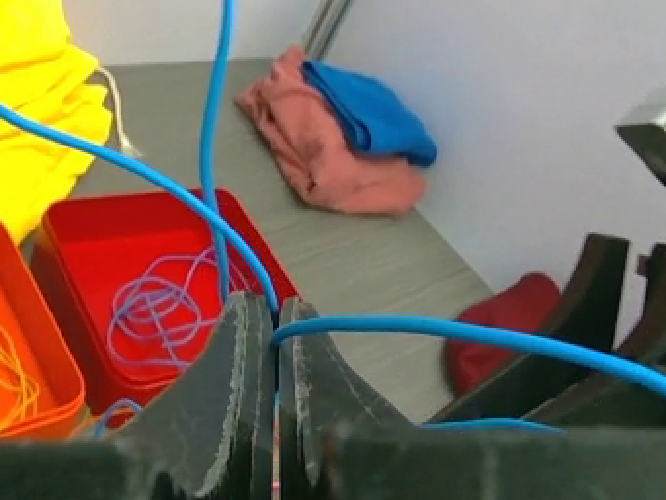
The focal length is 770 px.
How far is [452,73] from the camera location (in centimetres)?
91.9

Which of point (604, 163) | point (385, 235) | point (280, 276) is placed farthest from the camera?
point (385, 235)

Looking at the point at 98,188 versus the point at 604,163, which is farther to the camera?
the point at 604,163

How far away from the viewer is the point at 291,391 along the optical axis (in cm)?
9.5

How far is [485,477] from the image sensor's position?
0.034 metres

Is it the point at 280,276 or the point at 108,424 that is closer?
the point at 108,424

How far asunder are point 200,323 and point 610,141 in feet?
1.514

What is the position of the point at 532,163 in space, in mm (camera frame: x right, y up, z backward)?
(222, 98, -869)

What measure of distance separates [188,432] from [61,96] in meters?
0.670

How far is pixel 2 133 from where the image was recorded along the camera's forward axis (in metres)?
0.650

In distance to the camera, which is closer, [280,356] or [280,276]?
[280,356]

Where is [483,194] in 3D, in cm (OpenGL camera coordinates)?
(17.8, 6.7, -92.2)

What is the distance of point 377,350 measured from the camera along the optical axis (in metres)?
0.732

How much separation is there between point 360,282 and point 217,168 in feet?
0.639

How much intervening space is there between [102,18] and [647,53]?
56.2 cm

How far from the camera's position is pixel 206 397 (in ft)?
0.301

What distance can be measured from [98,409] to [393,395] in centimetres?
27.0

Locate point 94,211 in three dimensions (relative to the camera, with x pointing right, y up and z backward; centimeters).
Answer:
(-20.2, 3.2, -63.8)

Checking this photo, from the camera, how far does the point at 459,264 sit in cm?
89.0

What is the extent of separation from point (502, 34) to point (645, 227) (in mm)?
263

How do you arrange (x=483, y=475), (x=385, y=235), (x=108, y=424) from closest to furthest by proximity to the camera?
(x=483, y=475) → (x=108, y=424) → (x=385, y=235)

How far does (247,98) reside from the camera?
906mm

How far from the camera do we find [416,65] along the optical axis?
953 mm
